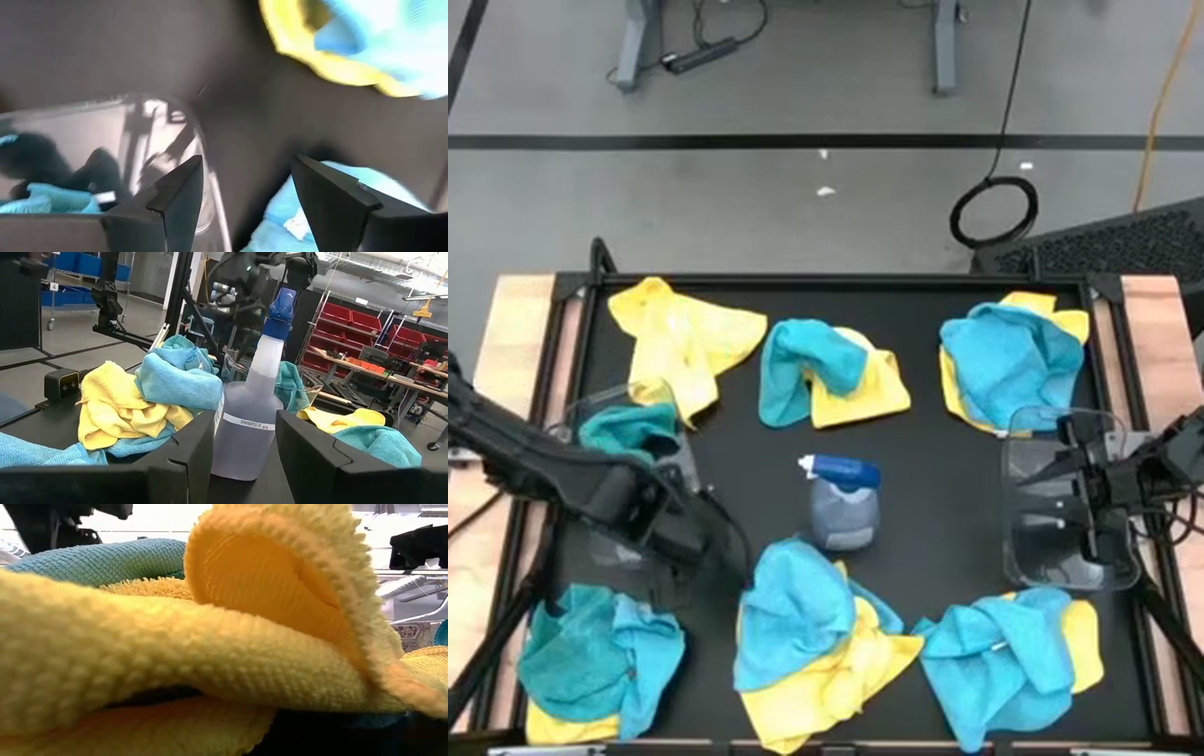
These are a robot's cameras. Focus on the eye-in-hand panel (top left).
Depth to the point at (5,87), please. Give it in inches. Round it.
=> The point at (5,87) sits about 8 in away.
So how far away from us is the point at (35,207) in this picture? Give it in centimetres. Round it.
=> 16 cm, roughly.
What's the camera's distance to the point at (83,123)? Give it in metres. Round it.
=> It's roughly 0.21 m from the lens.
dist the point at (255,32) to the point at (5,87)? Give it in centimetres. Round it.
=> 23 cm
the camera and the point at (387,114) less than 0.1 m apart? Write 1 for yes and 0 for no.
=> 0
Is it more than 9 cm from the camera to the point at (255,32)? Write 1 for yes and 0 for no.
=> 1
